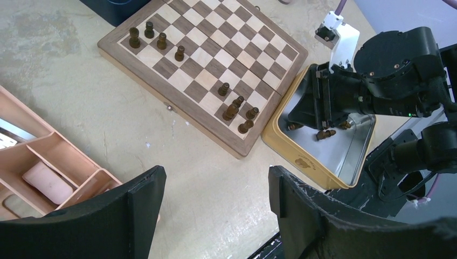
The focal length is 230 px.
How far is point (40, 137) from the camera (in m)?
0.28
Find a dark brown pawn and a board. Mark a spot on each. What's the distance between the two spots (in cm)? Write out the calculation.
Dark brown pawn: pixel (133, 41), depth ≈ 35.2 cm
Board: pixel (242, 53), depth ≈ 43.4 cm
Offset across the image ≈ 17.0 cm
Depth offset = 43.4 − 35.2 = 8.2 cm
Distance = √(offset across the image² + depth offset²) = √(17.0² + 8.2²) = 18.9 cm
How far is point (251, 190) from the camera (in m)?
0.39
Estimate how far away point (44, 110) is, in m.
0.32
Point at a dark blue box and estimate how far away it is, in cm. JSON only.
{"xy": [115, 10], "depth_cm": 35.4}
